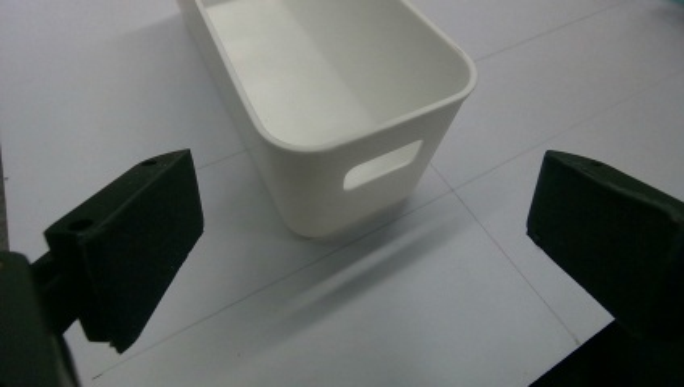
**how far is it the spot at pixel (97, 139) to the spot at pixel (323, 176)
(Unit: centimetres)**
19.1

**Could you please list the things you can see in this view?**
I can see an open container, two gripper fingers and a flat surface with thin lines on it.

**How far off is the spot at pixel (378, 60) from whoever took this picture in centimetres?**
21.7

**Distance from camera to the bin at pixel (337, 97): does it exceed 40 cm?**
no

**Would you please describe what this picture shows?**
An empty plastic bin with a slot in its end sits on a lined surface, between the two fingers of a gripper.

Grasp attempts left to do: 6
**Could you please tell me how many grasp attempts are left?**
6 grasp attempts

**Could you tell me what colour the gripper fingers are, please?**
The gripper fingers are black.

